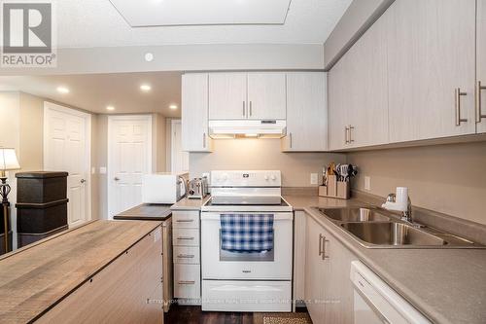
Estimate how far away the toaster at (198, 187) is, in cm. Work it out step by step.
Edge pixels: (198, 177), (198, 198)
True size ~ 21.9 cm
Apparent size = 198 - 177 = 21 px
Focal length ~ 230 px
Depth = focal length * true size / apparent size = 230 * 21.9 / 21 = 239.9 cm
